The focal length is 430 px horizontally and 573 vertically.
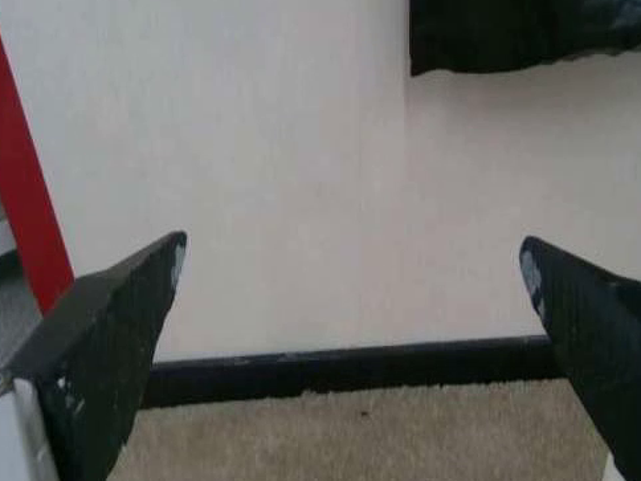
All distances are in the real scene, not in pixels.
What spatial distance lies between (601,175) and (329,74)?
0.30 m

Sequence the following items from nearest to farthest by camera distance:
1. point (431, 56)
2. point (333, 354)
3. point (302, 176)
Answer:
1. point (431, 56)
2. point (302, 176)
3. point (333, 354)

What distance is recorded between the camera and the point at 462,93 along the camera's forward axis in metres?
0.42

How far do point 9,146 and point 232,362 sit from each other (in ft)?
1.28

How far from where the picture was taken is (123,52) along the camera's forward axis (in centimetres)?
40.7

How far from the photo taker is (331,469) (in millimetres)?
487

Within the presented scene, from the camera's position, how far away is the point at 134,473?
497mm

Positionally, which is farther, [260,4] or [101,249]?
[101,249]

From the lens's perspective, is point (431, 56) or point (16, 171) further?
point (16, 171)

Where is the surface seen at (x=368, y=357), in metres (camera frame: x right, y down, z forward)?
(0.062, 0.110, 0.542)

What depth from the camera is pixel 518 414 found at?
1.705 feet

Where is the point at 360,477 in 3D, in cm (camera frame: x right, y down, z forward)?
(4.6, 19.9, 47.8)

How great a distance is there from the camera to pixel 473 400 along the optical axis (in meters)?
0.54

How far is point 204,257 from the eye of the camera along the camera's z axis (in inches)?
19.41

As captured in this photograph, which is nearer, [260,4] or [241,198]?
[260,4]

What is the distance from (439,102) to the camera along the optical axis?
42.5 cm

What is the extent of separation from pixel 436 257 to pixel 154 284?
1.380 ft

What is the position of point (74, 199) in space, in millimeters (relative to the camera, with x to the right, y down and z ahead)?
(-267, -34, 465)

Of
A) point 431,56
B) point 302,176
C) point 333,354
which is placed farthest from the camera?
point 333,354

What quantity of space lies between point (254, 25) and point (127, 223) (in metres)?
0.22

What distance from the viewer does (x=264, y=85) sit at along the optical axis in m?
0.42

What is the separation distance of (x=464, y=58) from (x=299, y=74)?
151 mm

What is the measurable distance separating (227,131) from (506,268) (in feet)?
1.09
